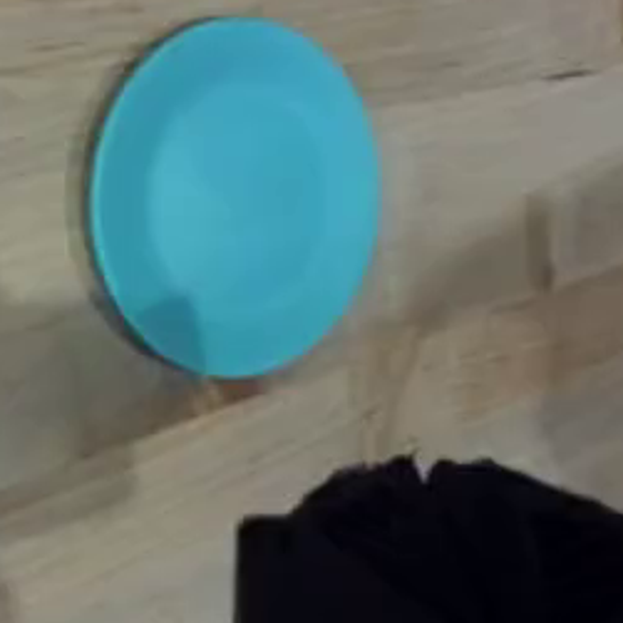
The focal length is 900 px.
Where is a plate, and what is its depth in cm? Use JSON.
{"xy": [232, 202], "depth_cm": 30.0}
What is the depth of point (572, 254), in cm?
41.1
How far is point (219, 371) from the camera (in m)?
0.309
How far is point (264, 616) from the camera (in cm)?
14.4
